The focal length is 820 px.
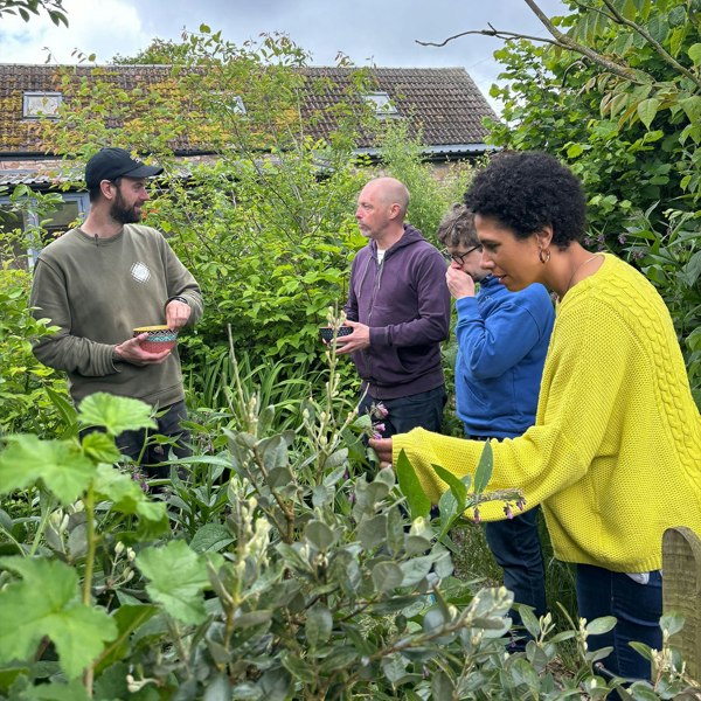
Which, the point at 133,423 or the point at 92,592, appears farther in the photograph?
the point at 92,592

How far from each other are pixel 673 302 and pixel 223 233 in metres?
3.89

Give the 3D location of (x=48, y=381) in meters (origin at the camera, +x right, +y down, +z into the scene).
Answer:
(-1.55, 0.16, 4.20)

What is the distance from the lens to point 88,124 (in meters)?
6.41

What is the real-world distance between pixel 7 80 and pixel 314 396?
19957mm

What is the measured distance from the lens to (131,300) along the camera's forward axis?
3768 millimetres

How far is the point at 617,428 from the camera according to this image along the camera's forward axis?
1.94 m

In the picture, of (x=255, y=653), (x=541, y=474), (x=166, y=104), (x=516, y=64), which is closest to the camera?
(x=255, y=653)

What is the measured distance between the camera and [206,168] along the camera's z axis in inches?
272

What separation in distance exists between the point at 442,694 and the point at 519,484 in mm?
1022

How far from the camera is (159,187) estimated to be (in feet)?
24.4

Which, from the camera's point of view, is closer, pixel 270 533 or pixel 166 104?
pixel 270 533

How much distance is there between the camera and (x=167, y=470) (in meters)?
3.61

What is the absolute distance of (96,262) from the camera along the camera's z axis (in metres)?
3.70

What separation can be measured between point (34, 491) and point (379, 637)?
6.92ft

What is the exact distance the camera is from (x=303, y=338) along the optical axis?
5.59 meters

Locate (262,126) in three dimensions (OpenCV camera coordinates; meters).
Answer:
(-0.77, -1.96, 7.14)

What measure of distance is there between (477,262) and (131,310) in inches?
62.6

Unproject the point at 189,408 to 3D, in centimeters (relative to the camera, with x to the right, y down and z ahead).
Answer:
(-96, 35, 487)

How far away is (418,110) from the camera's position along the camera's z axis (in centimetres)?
2516

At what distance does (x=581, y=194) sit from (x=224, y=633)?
1.70 m

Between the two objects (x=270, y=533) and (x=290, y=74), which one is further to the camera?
(x=290, y=74)

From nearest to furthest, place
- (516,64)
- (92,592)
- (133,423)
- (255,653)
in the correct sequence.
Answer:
1. (133,423)
2. (255,653)
3. (92,592)
4. (516,64)
